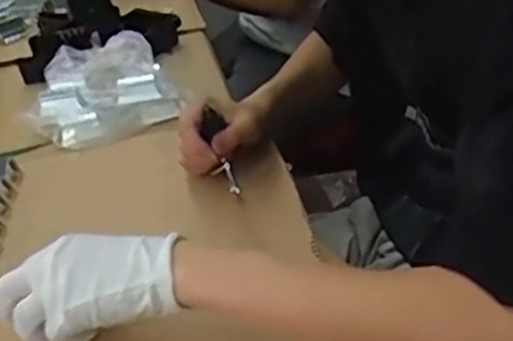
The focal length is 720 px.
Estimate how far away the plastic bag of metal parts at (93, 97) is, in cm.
88.2
